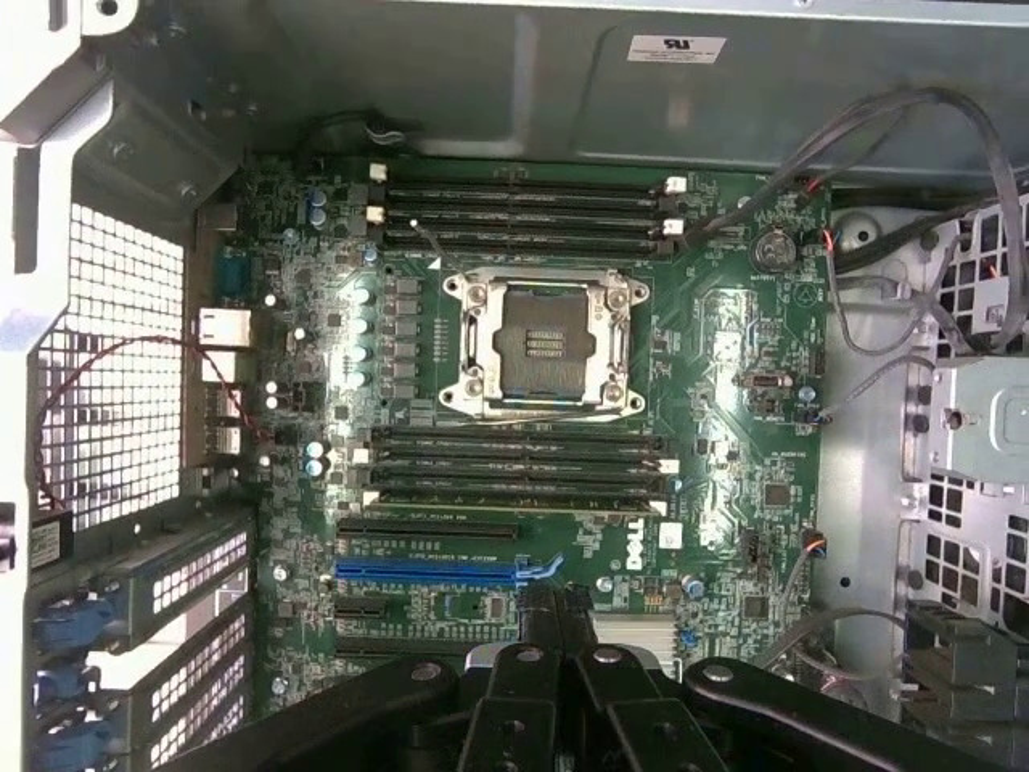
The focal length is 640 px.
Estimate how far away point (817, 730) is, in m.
0.083
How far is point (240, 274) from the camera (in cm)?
31.4
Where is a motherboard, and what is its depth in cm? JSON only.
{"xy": [512, 386], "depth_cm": 31.7}
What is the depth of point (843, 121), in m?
0.231
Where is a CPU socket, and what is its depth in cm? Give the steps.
Pixel: (544, 330)
Opposite edges: (460, 343), (627, 348)
Span in pixels = sqrt((627 - 460)^2 + (348 - 343)^2) = 167 px
Actual span: about 8.3 cm
Depth = focal length * actual span / span in pixels = 640 * 8.3 / 167 = 31.8 cm
